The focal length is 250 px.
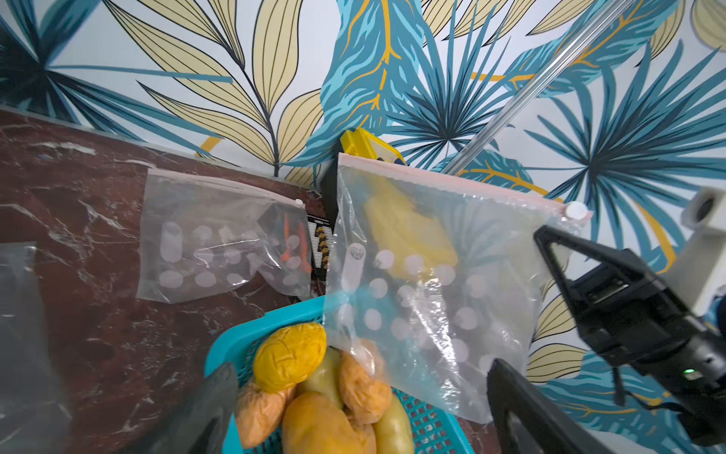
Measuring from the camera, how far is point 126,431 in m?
0.230

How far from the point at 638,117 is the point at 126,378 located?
98.2 centimetres

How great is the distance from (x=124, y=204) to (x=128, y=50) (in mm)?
202

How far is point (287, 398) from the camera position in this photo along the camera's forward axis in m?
0.272

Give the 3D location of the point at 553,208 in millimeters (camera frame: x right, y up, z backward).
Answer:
(183, 15, -243)

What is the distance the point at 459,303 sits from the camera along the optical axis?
27.7 cm

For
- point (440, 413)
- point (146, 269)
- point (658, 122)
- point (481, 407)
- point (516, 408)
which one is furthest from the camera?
point (658, 122)

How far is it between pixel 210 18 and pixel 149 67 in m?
0.115

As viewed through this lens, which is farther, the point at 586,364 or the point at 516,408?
the point at 586,364

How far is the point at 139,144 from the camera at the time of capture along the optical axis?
16.47 inches

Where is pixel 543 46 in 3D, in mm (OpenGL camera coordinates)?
(463, 428, -647)

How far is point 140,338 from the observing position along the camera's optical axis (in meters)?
0.274

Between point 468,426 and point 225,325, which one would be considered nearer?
point 225,325

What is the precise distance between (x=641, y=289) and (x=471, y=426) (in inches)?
16.96

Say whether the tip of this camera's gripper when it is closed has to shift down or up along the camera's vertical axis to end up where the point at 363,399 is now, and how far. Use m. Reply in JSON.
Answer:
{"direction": "down", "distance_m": 0.131}

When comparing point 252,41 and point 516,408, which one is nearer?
point 516,408

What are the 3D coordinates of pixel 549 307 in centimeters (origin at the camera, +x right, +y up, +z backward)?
(47.8, -19.5, -64.8)

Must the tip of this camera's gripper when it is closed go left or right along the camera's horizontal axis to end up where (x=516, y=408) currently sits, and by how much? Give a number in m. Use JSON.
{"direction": "right", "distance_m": 0.047}

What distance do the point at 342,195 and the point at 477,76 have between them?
569 millimetres

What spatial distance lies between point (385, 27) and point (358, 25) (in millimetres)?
56

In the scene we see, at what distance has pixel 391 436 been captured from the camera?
1.028 feet

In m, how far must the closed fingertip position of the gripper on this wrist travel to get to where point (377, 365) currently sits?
0.226

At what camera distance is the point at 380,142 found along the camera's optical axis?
2.018 feet

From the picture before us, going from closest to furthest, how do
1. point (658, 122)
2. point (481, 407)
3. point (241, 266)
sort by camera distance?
point (481, 407) < point (241, 266) < point (658, 122)

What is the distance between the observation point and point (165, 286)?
305 mm

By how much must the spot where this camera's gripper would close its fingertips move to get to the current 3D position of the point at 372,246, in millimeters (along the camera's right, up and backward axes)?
(12, 29, -198)

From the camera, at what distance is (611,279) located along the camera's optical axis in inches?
8.71
